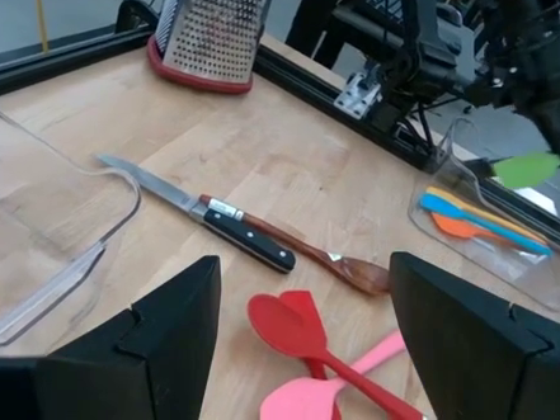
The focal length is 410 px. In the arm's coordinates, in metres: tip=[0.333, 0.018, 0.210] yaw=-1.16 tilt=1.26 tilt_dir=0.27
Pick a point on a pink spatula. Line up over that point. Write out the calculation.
Pink spatula: pixel (301, 401)
Going straight down, the gripper lands: below the image
Error right in the image ~ 0.102 m
Error up in the image ~ 0.060 m
Image right, in the arm's axes = (cos(yaw), sin(yaw)) = (cos(-1.16), sin(-1.16)) = (0.399, -0.917)
Image up, in the arm's axes = (-sin(yaw), cos(yaw)) = (0.917, 0.399)
Move = error right * image right + error up * image up = 0.102 * (0.399, -0.917) + 0.060 * (0.917, 0.399) = (0.096, -0.070) m
New position = tip + move = (0.333, 0.018) + (0.096, -0.070) = (0.429, -0.052) m
Distance to move = sqrt(0.096**2 + (-0.070)**2) = 0.119 m
Already lined up (within 0.02 m)? 0.119 >= 0.02, so no
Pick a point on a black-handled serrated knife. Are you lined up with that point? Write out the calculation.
Black-handled serrated knife: pixel (230, 229)
Going straight down, the gripper lands: below the image
Error right in the image ~ 0.036 m
Error up in the image ~ 0.208 m
Image right, in the arm's axes = (cos(yaw), sin(yaw)) = (cos(-1.16), sin(-1.16)) = (0.399, -0.917)
Image up, in the arm's axes = (-sin(yaw), cos(yaw)) = (0.917, 0.399)
Move = error right * image right + error up * image up = 0.036 * (0.399, -0.917) + 0.208 * (0.917, 0.399) = (0.205, 0.050) m
New position = tip + move = (0.333, 0.018) + (0.205, 0.050) = (0.538, 0.068) m
Distance to move = sqrt(0.205**2 + 0.050**2) = 0.211 m
Lined up (within 0.02 m)? 0.211 >= 0.02, so no
